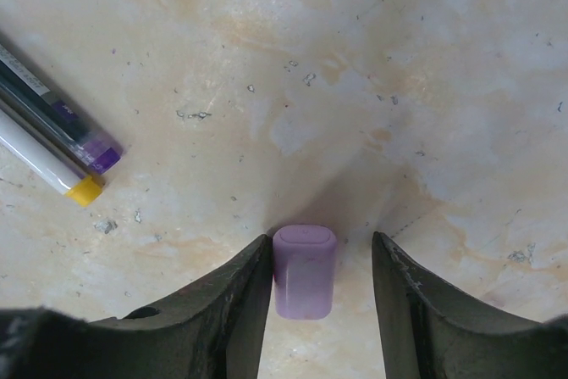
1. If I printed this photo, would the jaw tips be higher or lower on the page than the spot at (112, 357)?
In the photo, the jaw tips appear higher than the spot at (112, 357).
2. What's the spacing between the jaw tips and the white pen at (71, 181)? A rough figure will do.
The gap is 4 in.
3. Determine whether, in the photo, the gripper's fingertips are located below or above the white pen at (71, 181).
The gripper's fingertips appear below the white pen at (71, 181) in the photo.
